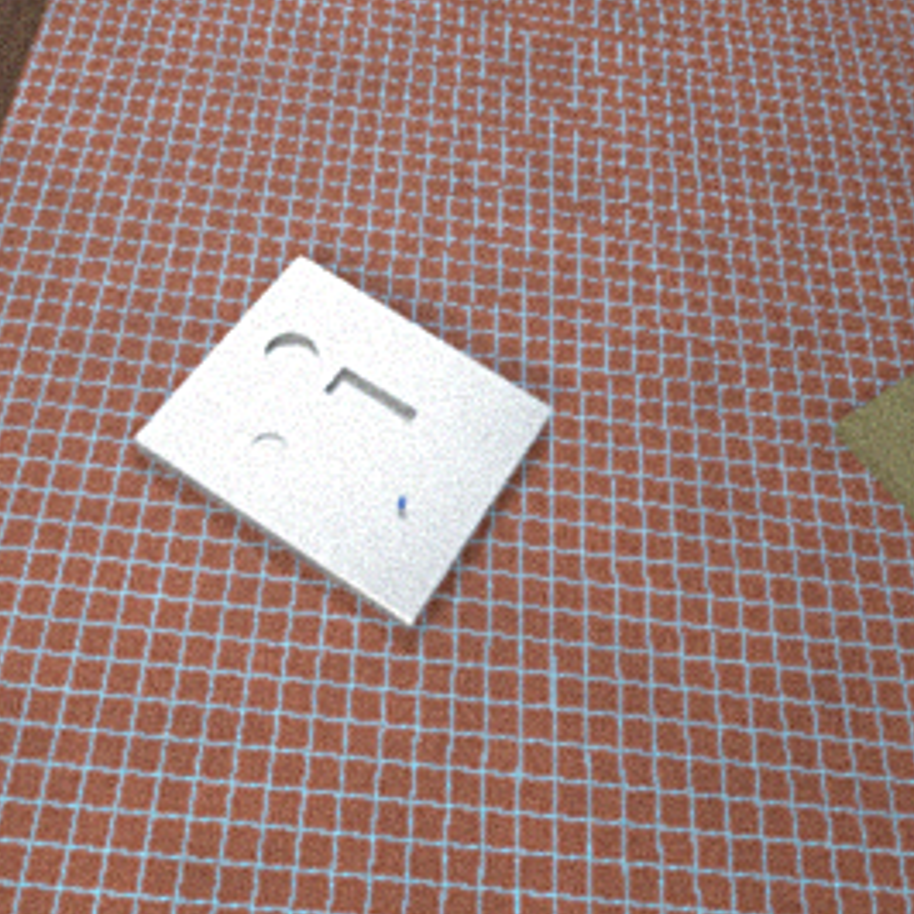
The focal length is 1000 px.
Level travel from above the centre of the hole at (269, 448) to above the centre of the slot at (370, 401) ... 62 mm
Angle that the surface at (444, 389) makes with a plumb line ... 90 degrees
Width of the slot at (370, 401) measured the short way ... 22 mm
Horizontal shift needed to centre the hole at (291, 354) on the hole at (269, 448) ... 59 mm
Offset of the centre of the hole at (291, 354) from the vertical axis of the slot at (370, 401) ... 52 mm
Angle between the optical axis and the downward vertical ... 28 degrees
